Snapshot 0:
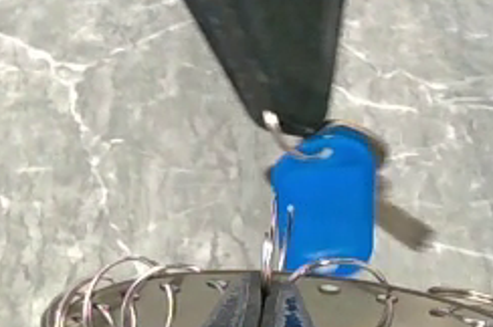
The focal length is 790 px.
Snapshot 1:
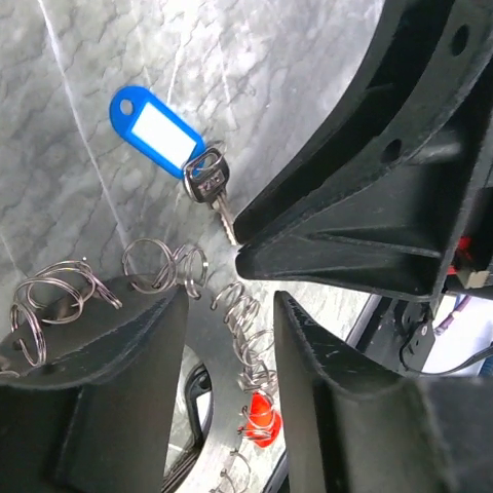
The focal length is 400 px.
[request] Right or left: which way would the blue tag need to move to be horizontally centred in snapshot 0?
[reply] left
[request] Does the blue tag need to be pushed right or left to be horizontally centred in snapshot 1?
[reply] right
